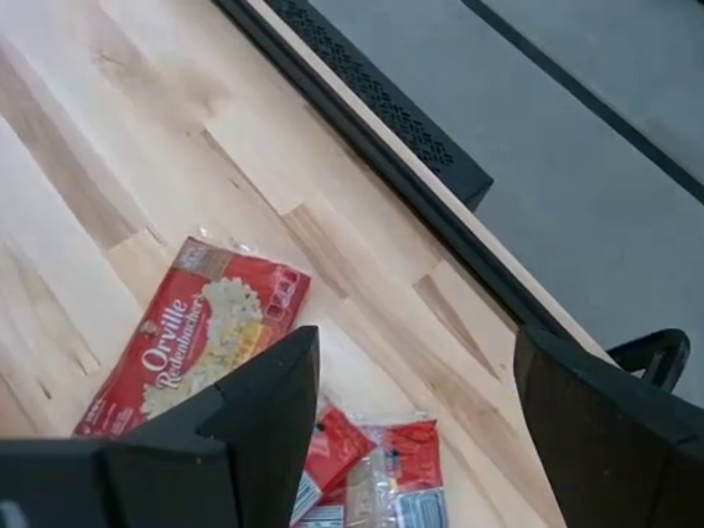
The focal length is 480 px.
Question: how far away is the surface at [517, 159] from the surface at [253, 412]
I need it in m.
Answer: Around 1.896 meters, point to point.

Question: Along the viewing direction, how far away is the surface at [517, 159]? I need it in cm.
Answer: Roughly 179.9 centimeters from the viewpoint.

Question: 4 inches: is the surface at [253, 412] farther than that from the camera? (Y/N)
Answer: N

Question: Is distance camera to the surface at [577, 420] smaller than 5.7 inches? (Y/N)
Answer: Y

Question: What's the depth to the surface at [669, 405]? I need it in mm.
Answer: Depth: 67 millimeters.

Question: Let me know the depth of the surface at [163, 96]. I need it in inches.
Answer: Around 18.3 inches.

